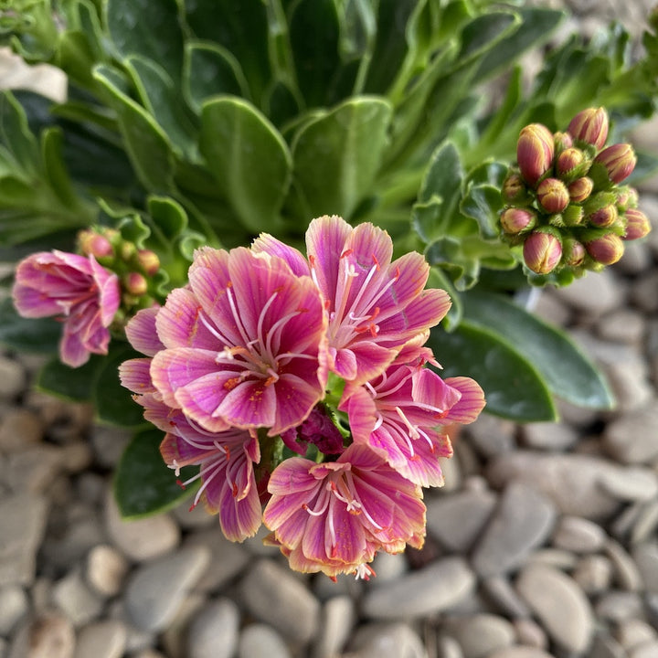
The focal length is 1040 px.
(1) Can you see whether the pink flower at pixel (x=364, y=292) or the smooth stone at pixel (x=559, y=480) is farther from the camera?
(a) the pink flower (b) the smooth stone
Solution: (b) the smooth stone
(2) Can you see whether the green leaf at pixel (x=542, y=348) or the bud cluster at pixel (x=571, y=197) is farther from the camera?
(a) the green leaf (b) the bud cluster
Solution: (a) the green leaf
(3) Can you see whether the flower cluster at pixel (x=303, y=392) or the pebble at pixel (x=421, y=590) is farther from the camera?
(a) the pebble (b) the flower cluster
Solution: (a) the pebble
(4) Can you see whether point (x=340, y=262) or point (x=482, y=174) is farther from the camera?
(a) point (x=482, y=174) (b) point (x=340, y=262)
Solution: (a) point (x=482, y=174)
(5) Give the depth of point (x=545, y=27) relative to the camera.
(a) 40.8cm (b) 17.2cm (c) 26.5cm (d) 11.2cm
Solution: (c) 26.5cm
(6) Let me know the depth of point (x=650, y=551).
(a) 30.0cm (b) 59.2cm
Solution: (a) 30.0cm
